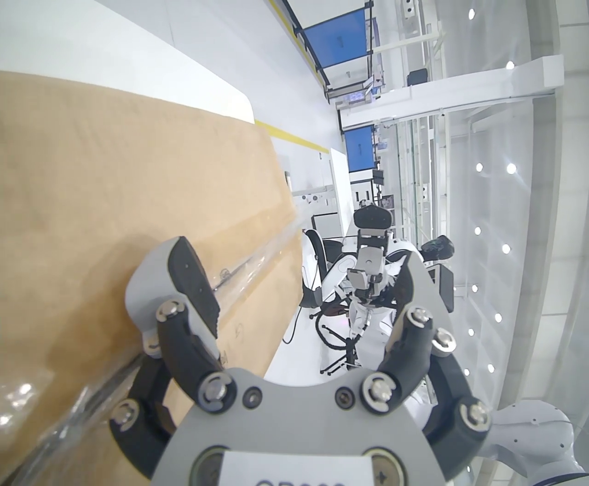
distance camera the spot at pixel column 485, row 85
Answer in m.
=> 4.224
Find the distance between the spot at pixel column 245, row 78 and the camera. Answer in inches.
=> 70.6
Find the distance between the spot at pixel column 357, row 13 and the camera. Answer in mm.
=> 2895
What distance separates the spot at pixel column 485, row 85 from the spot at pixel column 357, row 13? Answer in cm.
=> 333.5
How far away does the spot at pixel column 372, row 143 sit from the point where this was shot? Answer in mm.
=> 6355
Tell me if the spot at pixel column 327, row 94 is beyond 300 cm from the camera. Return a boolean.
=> True
